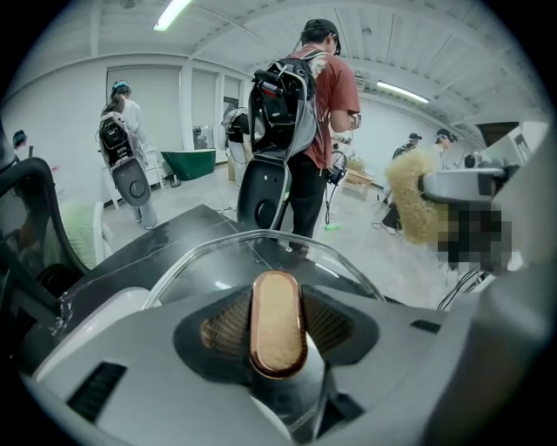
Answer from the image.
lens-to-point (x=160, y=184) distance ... 1.94 m
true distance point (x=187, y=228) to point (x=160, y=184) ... 2.73 m
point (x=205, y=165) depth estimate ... 2.60 m
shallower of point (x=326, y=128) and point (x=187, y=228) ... point (x=187, y=228)
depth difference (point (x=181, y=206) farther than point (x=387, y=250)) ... 0.24 m
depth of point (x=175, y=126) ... 2.10 m
